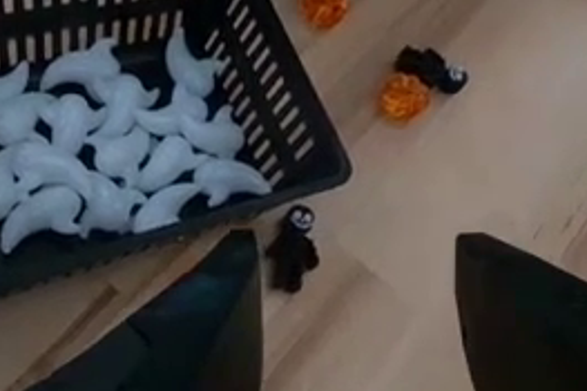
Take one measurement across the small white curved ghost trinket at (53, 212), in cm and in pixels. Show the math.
Physical span ≈ 2.7 cm
Endpoints: (4, 227), (81, 205)
Span in pixels = √((81 − 4)² + (227 − 205)²) = 80 px
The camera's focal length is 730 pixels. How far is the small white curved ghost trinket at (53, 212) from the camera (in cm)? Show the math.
Depth = focal length × physical span ÷ span in pixels = 730 × 2.7 ÷ 80 = 24.6 cm
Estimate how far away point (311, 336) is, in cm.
28.3
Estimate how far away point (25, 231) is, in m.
0.255
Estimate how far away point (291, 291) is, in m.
0.287
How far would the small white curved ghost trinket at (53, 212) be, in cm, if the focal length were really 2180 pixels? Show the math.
Depth = focal length × physical span ÷ span in pixels = 2180 × 2.7 ÷ 80 = 73.6 cm
